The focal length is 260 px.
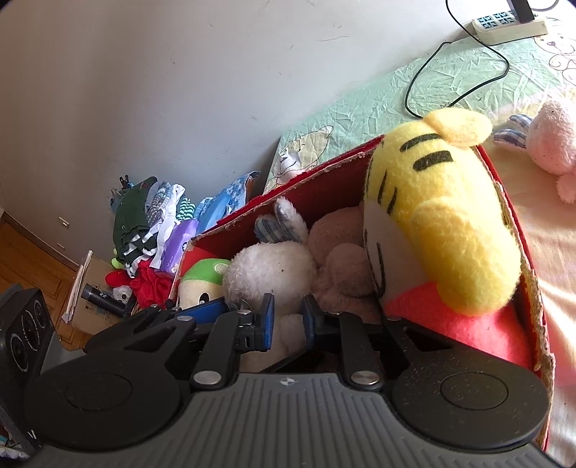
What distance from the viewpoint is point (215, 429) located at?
0.040 m

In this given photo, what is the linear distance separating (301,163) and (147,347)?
0.457 meters

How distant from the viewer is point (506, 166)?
0.205 m

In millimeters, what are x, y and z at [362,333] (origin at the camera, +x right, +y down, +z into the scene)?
(23, 32, 78)

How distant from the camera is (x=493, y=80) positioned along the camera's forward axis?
244 millimetres

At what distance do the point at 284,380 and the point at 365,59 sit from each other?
0.586 meters

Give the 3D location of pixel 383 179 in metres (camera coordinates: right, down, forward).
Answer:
(0.039, -0.022, 0.105)

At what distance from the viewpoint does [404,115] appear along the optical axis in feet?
1.187

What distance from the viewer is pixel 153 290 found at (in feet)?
1.959

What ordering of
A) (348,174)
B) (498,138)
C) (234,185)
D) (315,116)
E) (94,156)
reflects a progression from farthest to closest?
1. (94,156)
2. (234,185)
3. (315,116)
4. (498,138)
5. (348,174)

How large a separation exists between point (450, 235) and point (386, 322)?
0.037 metres

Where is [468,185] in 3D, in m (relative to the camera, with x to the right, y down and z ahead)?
(0.066, -0.018, 0.081)

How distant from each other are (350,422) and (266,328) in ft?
0.207

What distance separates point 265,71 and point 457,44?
1.375 feet

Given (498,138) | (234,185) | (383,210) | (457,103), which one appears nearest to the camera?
(383,210)

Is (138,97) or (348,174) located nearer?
(348,174)

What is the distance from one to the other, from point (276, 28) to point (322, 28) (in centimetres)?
9.3

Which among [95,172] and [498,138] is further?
[95,172]

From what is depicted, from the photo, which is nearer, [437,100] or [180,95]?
[437,100]

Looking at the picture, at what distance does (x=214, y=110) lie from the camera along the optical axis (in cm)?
61.5

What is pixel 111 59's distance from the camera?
1.569ft

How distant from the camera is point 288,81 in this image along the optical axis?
1.745ft

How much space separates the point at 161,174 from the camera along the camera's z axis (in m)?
0.826
